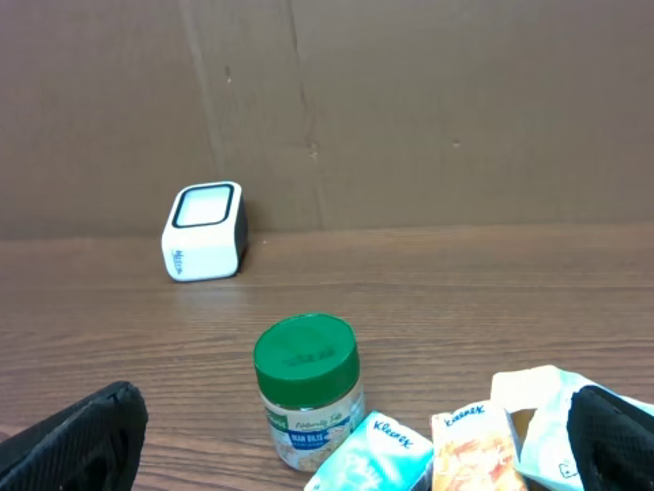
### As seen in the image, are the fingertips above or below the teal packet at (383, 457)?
above

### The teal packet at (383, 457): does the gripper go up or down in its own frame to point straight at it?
down

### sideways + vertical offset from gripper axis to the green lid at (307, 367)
left 3.1 cm / down 10.1 cm

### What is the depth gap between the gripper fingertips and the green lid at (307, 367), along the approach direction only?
13.2 cm

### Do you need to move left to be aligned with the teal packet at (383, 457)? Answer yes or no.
no

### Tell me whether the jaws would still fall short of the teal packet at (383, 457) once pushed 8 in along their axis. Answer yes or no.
no

